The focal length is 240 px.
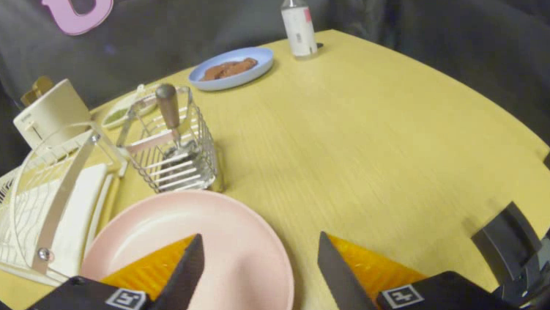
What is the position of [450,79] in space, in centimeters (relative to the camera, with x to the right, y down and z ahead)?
(32.2, -15.4, 32.9)

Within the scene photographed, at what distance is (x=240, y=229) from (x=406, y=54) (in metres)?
0.96

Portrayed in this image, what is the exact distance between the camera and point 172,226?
20.6cm

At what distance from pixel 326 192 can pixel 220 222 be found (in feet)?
0.33

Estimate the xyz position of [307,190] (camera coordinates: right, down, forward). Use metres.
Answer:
(0.029, 0.037, 0.215)

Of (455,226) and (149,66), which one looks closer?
(455,226)

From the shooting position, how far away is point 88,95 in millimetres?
682

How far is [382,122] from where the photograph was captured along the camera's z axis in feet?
0.90

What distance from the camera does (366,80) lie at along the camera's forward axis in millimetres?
366

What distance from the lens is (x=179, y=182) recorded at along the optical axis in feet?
0.76

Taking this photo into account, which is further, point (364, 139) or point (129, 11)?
point (129, 11)

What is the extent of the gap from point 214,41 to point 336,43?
0.39 metres

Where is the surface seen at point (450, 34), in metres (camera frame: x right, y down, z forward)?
(0.612, -0.466, 0.554)

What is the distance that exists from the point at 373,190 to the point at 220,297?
16.3 centimetres

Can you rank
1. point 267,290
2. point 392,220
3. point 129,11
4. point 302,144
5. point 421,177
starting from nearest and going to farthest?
1. point 267,290
2. point 392,220
3. point 421,177
4. point 302,144
5. point 129,11

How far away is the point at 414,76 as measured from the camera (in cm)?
35.3

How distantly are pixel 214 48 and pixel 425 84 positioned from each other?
2.104ft

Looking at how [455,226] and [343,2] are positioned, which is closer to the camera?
[455,226]

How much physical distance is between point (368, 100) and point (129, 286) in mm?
349

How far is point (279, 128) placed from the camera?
0.981 feet

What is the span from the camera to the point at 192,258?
118 mm

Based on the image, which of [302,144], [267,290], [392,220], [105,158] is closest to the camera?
[267,290]

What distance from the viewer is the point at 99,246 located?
178mm
